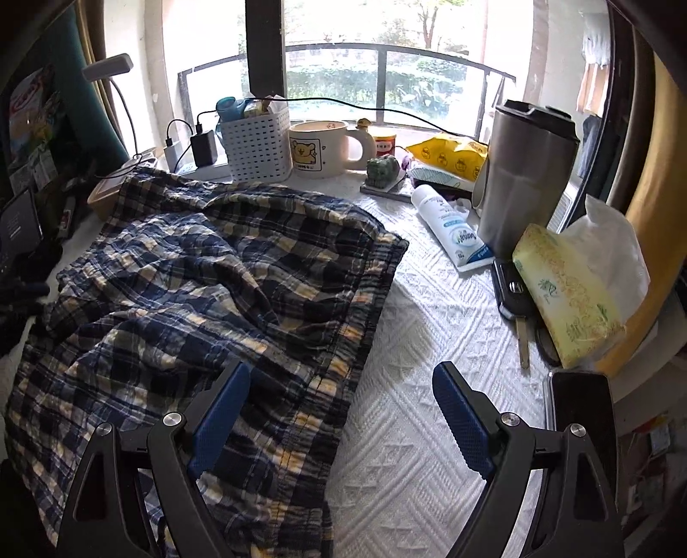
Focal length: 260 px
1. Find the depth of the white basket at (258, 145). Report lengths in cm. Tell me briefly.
The white basket at (258, 145) is at a depth of 33 centimetres.
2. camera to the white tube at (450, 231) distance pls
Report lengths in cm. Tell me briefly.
The camera is separated from the white tube at (450, 231) by 24 centimetres.
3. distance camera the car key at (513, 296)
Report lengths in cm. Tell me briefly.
The car key at (513, 296) appears at a camera distance of 19 centimetres.
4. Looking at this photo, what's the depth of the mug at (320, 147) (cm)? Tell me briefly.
The estimated depth of the mug at (320, 147) from the camera is 35 centimetres.
